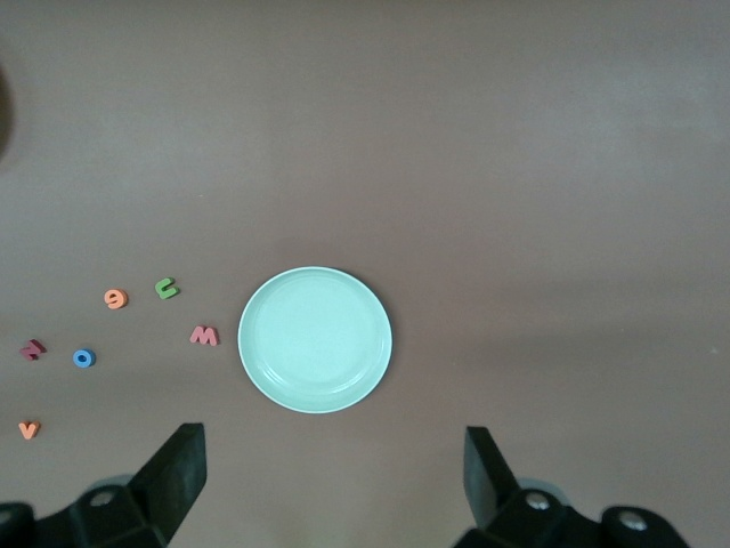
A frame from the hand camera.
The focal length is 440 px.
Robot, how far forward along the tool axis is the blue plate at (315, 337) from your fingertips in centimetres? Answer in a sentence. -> It's 42.0 centimetres.
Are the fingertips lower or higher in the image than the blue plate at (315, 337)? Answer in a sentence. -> In the image, the fingertips appear lower than the blue plate at (315, 337).
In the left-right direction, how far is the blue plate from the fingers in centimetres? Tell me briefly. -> Close to 5.5 centimetres left.
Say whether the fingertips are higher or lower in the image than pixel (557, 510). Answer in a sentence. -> In the image, the fingertips appear higher than pixel (557, 510).
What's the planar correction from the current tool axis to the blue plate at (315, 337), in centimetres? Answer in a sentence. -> Shift 5.5 centimetres left and 7.1 centimetres down.
